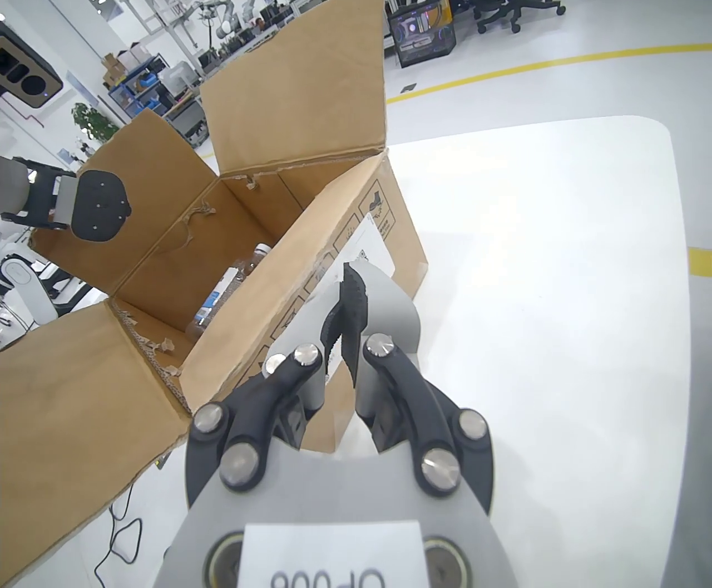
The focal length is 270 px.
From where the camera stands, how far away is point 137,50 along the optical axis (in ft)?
13.524

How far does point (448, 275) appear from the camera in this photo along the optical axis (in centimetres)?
31.0

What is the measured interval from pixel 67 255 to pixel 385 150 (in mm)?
376

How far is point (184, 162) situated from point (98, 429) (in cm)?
34.6

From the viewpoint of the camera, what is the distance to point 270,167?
1.021 feet

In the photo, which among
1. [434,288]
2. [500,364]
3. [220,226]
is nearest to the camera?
[500,364]

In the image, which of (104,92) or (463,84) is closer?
(463,84)

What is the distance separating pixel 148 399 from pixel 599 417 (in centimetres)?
31.6

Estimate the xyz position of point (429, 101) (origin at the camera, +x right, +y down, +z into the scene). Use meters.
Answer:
(0.584, -1.285, 1.849)

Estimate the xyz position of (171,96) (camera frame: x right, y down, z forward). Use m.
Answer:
(-2.933, -3.091, 4.248)

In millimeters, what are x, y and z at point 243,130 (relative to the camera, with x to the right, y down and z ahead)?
(-125, -182, 317)

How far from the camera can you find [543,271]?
0.261 meters

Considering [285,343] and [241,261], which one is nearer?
[285,343]

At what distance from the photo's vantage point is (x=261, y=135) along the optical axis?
0.301 m

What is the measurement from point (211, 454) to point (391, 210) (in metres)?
0.215

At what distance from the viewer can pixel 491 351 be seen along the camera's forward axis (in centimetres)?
24.2

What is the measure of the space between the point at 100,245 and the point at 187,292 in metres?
0.117

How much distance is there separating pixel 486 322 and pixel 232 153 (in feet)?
1.209

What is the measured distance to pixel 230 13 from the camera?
364.0cm

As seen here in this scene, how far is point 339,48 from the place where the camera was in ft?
0.665

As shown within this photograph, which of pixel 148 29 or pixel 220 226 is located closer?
pixel 220 226

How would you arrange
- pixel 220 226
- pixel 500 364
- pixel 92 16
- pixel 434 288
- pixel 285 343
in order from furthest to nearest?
pixel 92 16 > pixel 220 226 > pixel 434 288 > pixel 500 364 > pixel 285 343

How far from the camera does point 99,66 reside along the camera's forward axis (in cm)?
400.2
